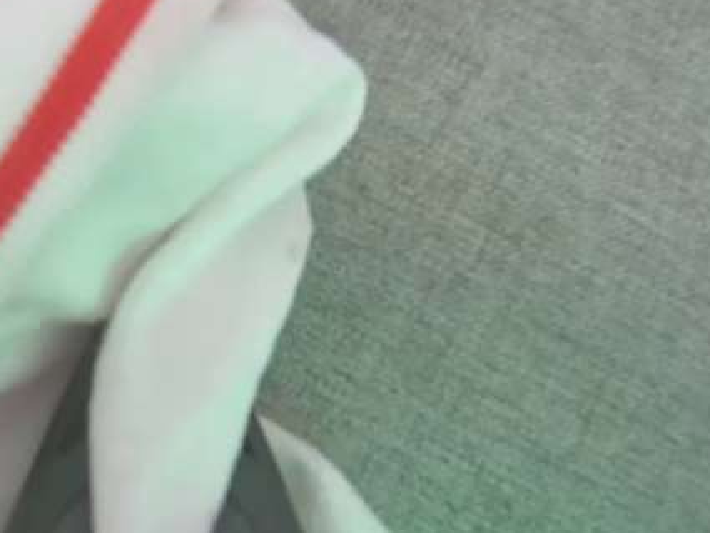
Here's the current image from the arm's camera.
Along the camera's viewing axis, the surface at (555, 271) is 13.0 centimetres out.
The 3D distance between the surface at (555, 271) and the surface at (672, 27) comes to 4.4 centimetres.
Taking depth into account, the surface at (436, 363) and the surface at (411, 425) are 0.9 centimetres apart.
The real-world distance between the surface at (660, 119) and the surface at (380, 433) is approximately 6.4 centimetres.
The distance from the camera to the surface at (380, 433) is 12.1 centimetres.
Judging by eye, the surface at (436, 363) is 12.4 centimetres from the camera.
The camera is separated from the surface at (660, 119) by 13.7 centimetres.
The surface at (520, 515) sits 12.6 centimetres from the camera.
